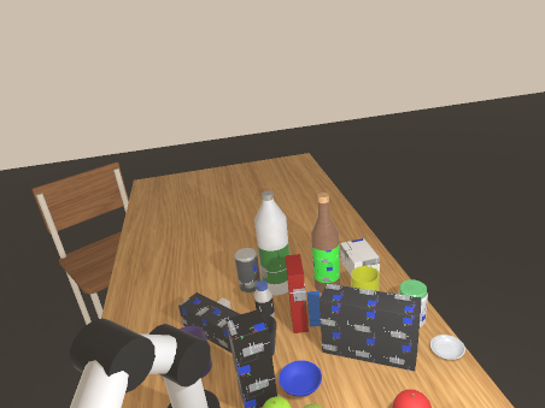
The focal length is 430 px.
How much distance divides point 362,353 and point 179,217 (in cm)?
101.1

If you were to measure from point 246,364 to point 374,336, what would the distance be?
0.982 feet

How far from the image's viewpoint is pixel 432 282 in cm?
250.2

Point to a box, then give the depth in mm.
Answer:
(358, 255), 1285 mm

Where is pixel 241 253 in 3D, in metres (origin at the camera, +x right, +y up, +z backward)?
(-0.089, -0.148, -1.264)

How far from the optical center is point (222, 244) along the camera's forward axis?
155.0 centimetres

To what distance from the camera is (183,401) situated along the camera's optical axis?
84.6 cm

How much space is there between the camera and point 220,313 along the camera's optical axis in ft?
3.66

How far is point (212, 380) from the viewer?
1014 millimetres

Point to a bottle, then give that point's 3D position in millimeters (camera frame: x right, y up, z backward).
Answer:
(264, 299), at (-20, -254, -1142)

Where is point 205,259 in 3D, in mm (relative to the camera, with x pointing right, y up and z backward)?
(-225, -193, -1478)

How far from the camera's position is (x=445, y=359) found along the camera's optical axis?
99.3cm

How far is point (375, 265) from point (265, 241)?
1.129 ft

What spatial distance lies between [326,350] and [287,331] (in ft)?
0.42

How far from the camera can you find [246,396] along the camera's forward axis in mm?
907

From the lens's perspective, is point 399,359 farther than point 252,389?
Yes

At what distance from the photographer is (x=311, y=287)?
50.60 inches
